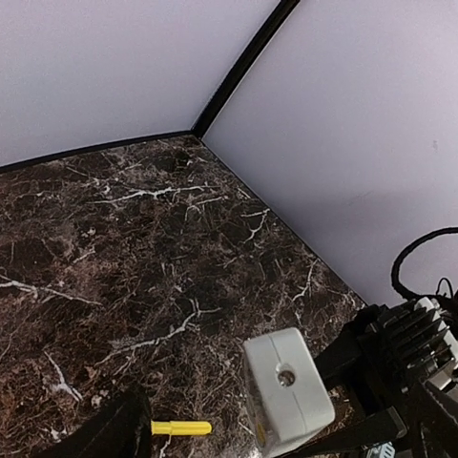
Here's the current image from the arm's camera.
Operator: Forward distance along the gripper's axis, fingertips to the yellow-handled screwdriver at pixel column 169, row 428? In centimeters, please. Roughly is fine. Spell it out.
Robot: Fourteen centimetres
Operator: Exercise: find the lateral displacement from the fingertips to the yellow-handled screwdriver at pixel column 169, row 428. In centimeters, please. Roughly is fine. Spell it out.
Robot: Left twelve centimetres
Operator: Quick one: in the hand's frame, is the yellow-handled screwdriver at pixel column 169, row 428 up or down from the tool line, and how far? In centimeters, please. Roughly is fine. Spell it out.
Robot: Down twenty-five centimetres
